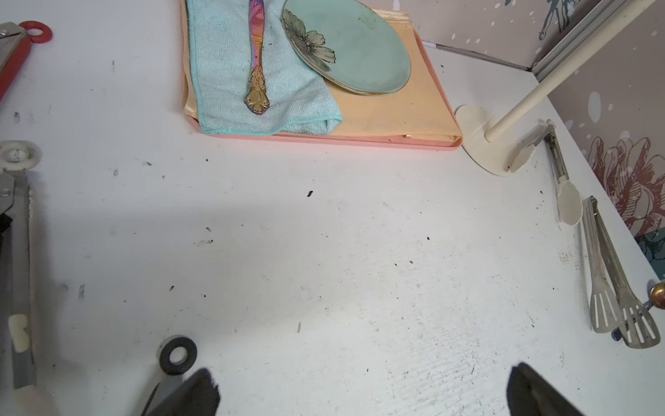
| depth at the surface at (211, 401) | 100 millimeters |
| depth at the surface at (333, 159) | 361 millimeters |
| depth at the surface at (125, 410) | 207 millimeters |
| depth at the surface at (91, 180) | 264 millimeters |
